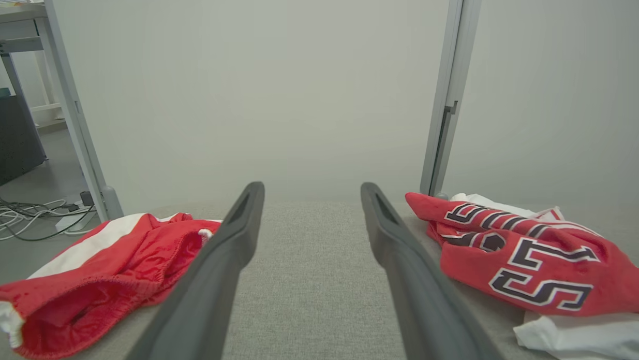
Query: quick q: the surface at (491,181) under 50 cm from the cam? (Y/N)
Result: N.
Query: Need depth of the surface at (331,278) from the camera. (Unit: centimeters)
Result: 27.9 cm.
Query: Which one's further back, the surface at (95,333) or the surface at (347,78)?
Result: The surface at (347,78).
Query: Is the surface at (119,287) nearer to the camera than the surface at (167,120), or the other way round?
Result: The surface at (119,287).
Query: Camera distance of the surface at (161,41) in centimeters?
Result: 60.6 cm.
